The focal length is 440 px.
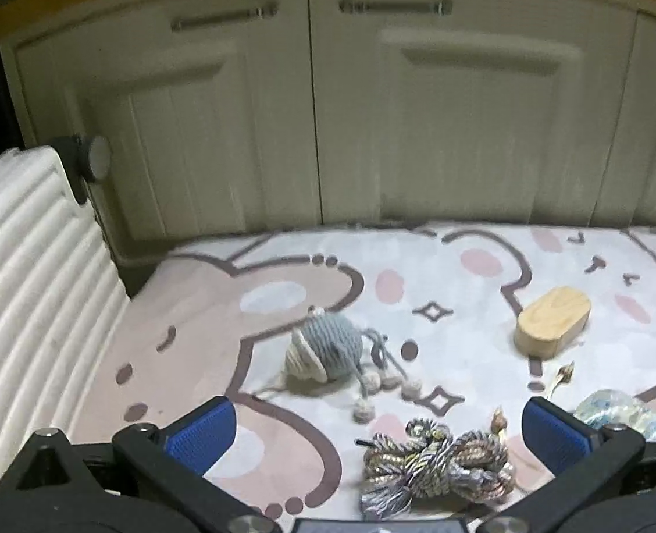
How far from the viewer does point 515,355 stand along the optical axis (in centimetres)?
33.0

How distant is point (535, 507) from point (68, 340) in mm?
384

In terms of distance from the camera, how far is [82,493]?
6.2 centimetres

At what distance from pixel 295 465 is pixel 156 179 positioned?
1.172ft

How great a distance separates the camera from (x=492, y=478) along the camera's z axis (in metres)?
0.22

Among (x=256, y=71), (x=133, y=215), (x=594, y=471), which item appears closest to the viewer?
(x=594, y=471)

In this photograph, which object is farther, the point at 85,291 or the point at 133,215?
the point at 133,215

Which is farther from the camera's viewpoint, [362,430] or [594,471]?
[362,430]

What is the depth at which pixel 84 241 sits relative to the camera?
0.37 meters

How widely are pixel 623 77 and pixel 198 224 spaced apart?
0.53 m

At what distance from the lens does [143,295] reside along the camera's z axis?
0.44 m

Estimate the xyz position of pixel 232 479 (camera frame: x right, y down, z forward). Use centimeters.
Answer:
(-6.8, 14.1, 26.4)

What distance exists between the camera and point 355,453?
274mm

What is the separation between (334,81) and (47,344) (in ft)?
1.16

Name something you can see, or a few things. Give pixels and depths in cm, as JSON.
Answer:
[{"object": "grey crocheted mouse toy", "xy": [329, 349], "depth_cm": 30.4}, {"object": "cartoon-bear mat", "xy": [288, 285], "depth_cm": 42.8}, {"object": "oval wooden block", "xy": [553, 320], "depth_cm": 33.0}]

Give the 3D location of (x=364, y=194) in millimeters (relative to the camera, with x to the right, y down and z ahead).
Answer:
(40, -82, 484)

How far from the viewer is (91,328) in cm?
36.9

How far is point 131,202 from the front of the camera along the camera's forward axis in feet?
1.61
